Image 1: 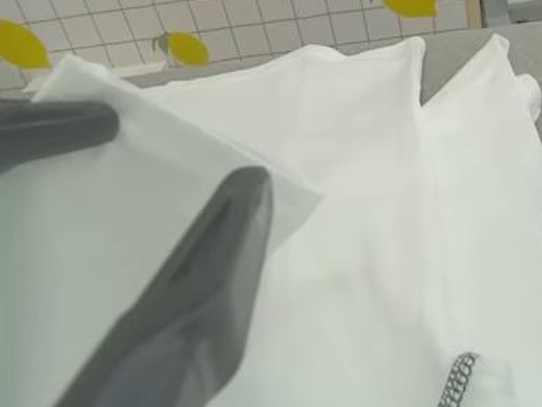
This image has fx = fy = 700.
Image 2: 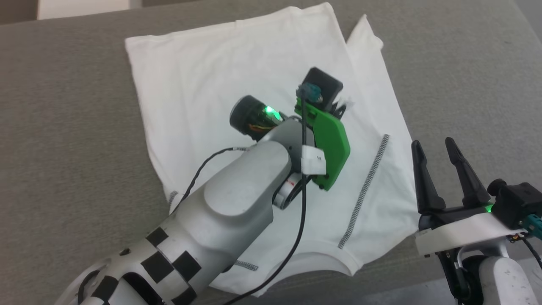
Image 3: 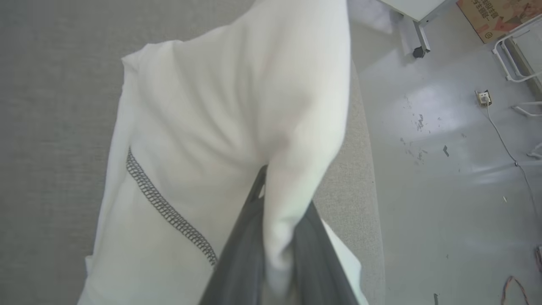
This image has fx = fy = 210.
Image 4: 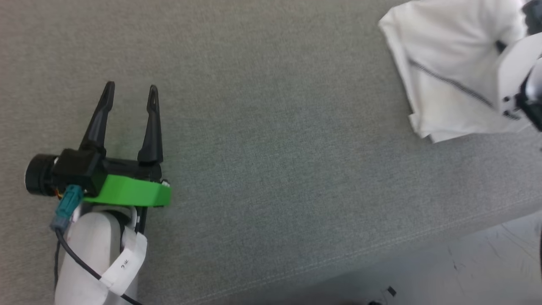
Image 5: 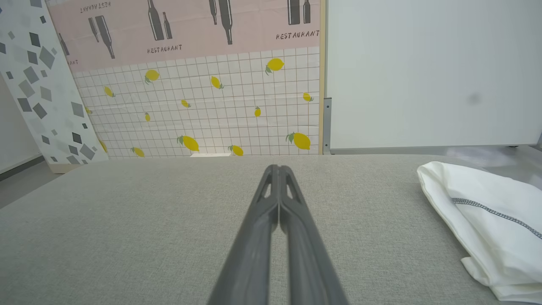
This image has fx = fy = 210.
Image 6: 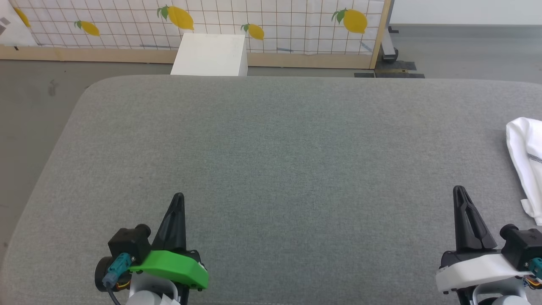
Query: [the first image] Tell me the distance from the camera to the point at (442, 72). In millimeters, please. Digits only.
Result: 416
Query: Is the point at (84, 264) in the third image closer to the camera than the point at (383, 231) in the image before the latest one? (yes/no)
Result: yes
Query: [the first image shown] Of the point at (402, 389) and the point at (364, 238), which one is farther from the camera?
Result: point at (364, 238)
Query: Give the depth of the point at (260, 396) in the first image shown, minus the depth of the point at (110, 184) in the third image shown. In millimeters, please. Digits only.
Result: 117
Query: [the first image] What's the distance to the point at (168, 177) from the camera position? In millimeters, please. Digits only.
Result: 201
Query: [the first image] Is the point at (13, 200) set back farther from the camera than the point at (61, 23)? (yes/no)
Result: no
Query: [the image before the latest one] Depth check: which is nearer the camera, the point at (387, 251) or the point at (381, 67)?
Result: point at (387, 251)
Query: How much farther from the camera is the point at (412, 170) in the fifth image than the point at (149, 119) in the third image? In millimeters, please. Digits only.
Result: 268
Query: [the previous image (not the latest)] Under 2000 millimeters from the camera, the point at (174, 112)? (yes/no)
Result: yes
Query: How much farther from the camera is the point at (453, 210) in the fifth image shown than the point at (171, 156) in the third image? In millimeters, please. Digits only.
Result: 135
